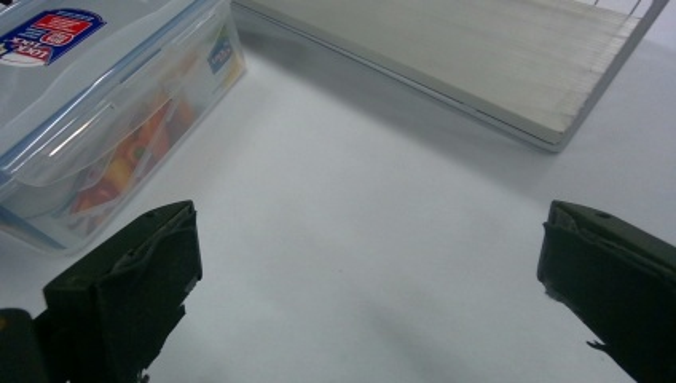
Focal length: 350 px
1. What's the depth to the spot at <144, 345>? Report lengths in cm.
6.5 centimeters.
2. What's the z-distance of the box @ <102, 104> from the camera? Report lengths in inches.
About 6.7 inches from the camera.
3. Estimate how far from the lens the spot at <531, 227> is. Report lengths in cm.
17.9 centimeters from the camera.
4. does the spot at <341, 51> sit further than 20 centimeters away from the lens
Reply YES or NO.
YES
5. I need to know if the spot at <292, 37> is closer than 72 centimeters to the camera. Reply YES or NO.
YES
